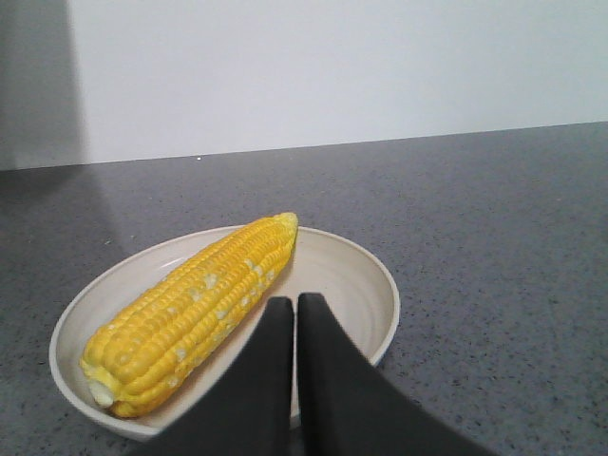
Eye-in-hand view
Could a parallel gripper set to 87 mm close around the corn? Yes
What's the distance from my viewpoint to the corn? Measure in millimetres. It's 217 mm away.
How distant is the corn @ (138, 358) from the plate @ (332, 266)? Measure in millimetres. It comes to 146 mm.
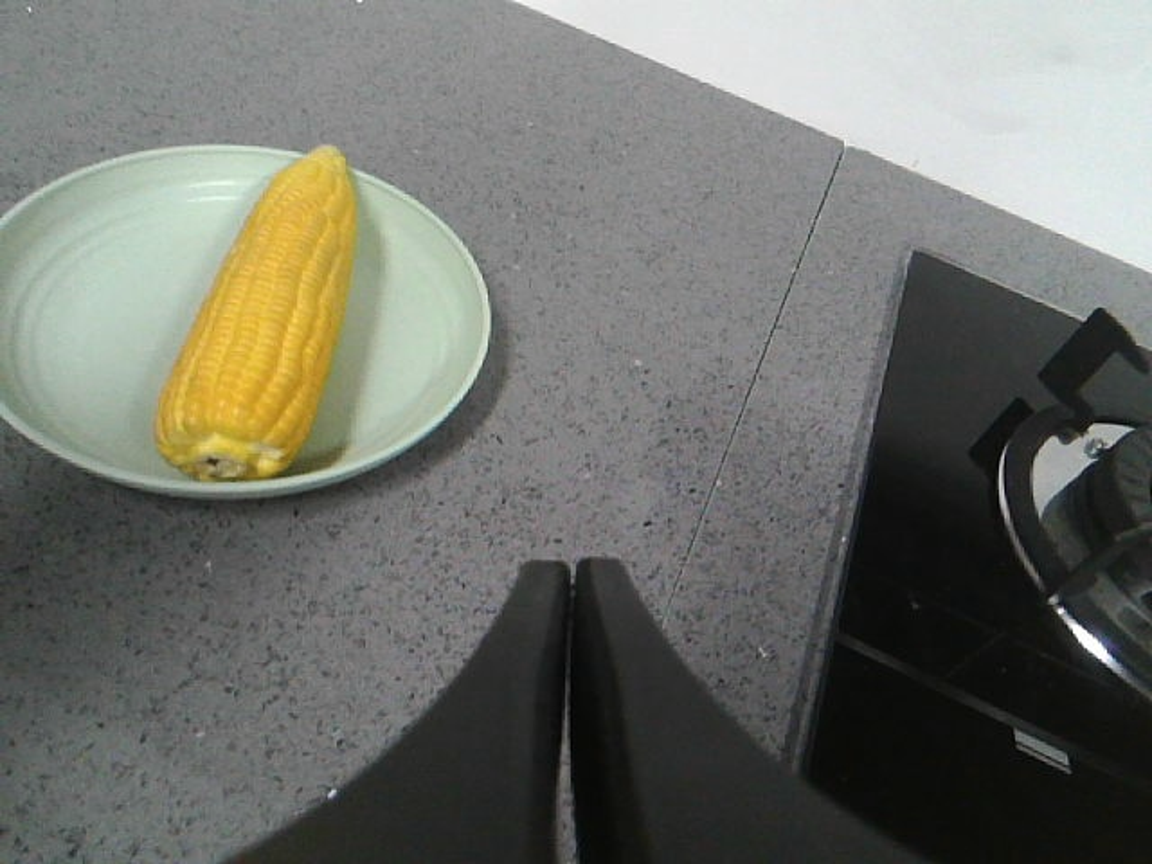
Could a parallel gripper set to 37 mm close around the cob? No
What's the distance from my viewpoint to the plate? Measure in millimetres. It's 379 mm away.
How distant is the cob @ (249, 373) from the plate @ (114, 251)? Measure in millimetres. It comes to 127 mm.
